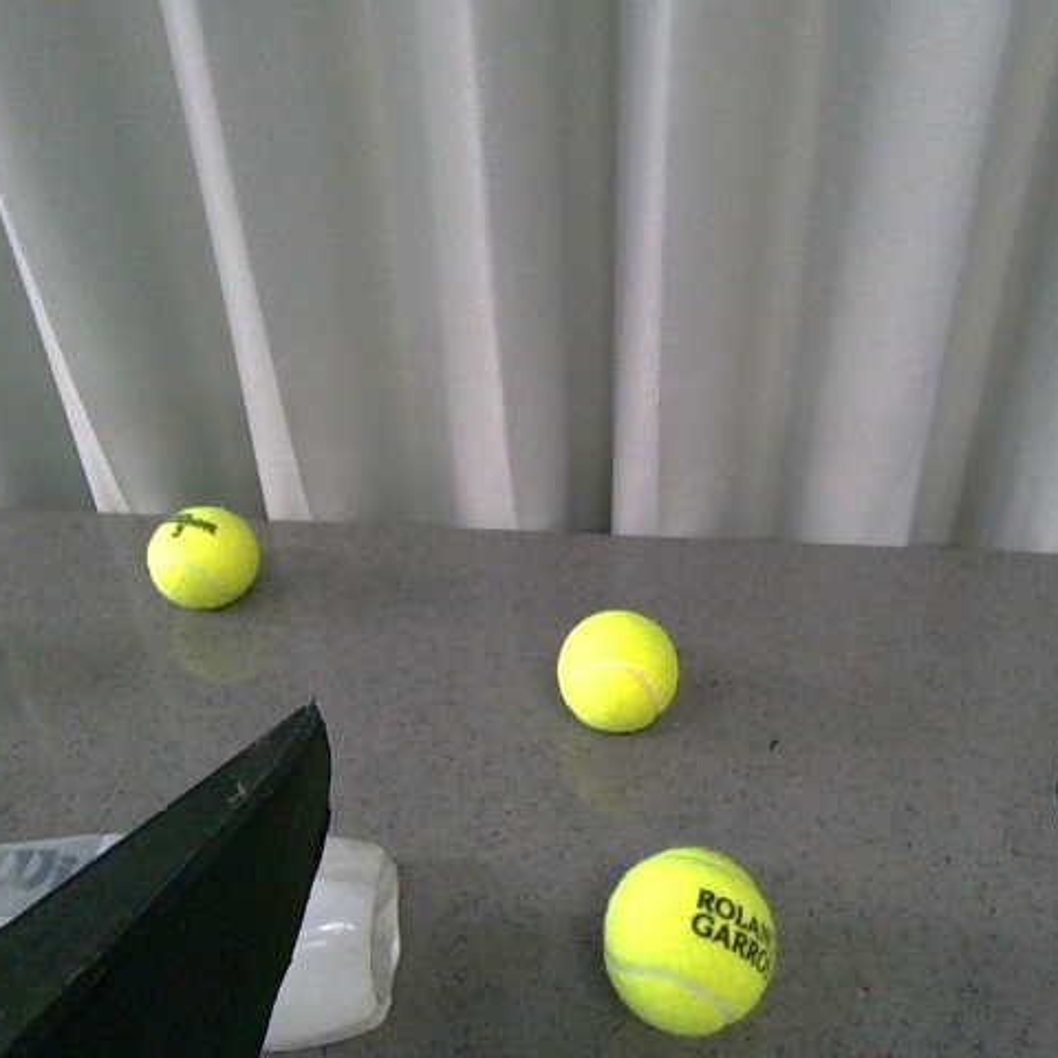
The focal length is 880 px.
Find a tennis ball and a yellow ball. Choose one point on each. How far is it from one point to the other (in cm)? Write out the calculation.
Tennis ball: pixel (688, 926), depth ≈ 32.3 cm
Yellow ball: pixel (203, 552), depth ≈ 56.3 cm
Offset in the image plane ≈ 32.0 cm
Depth offset = 56.3 − 32.3 = 24.0 cm
Distance = √(offset in the image plane² + depth offset²) = √(32.0² + 24.0²) = 40.0 cm
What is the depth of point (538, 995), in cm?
36.2
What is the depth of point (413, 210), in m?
0.599
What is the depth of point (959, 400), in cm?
65.0
